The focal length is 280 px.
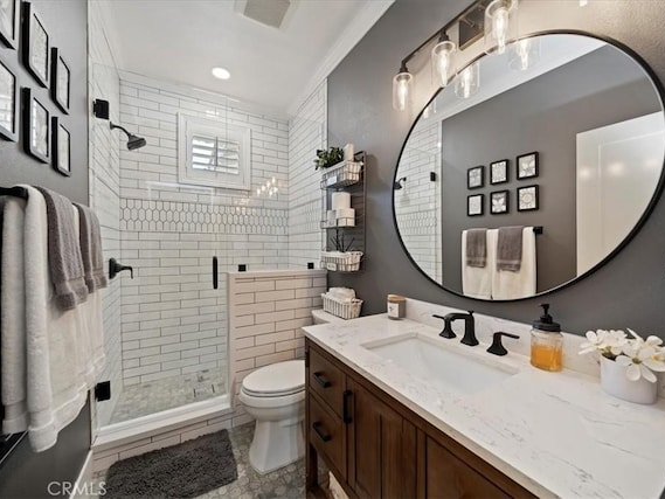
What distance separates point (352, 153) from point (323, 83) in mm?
952

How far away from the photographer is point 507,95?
1.13 metres

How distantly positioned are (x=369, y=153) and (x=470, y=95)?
74cm

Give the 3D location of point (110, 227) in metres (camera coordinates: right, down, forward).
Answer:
(-1.64, -0.16, 2.05)

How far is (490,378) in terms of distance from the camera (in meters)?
1.02

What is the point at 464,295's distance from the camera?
1276 mm

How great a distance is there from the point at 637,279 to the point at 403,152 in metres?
1.16

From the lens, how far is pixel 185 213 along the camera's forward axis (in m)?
2.44

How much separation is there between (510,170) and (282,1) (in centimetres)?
176

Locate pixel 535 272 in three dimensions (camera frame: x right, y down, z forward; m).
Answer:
(0.78, 0.09, 1.04)

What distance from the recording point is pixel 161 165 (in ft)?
8.11

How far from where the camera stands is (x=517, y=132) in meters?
1.10

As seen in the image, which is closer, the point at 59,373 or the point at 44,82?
the point at 59,373

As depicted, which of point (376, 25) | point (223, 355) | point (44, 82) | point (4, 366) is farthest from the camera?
point (223, 355)

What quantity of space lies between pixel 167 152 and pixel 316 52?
1.56 m

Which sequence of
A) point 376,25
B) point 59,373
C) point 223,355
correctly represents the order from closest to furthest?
point 59,373, point 376,25, point 223,355

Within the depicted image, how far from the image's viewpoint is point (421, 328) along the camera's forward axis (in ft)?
4.54

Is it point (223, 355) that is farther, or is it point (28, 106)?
point (223, 355)

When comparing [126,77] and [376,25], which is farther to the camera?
[126,77]

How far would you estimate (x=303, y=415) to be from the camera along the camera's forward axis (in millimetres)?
1690

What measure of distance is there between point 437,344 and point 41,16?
206cm

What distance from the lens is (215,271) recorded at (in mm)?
2472

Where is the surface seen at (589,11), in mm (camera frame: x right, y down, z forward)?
(860, -797, 914)
